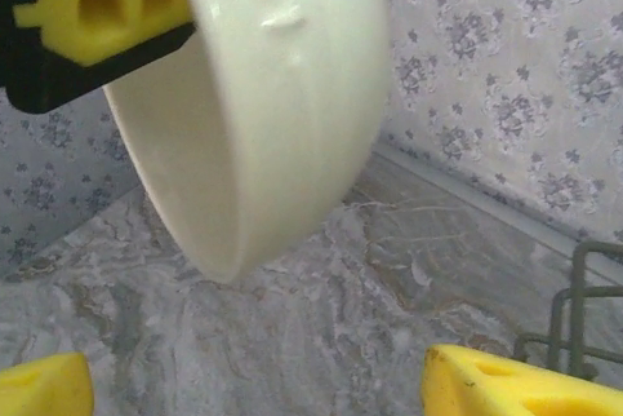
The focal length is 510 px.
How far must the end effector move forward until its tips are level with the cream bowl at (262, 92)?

12 mm

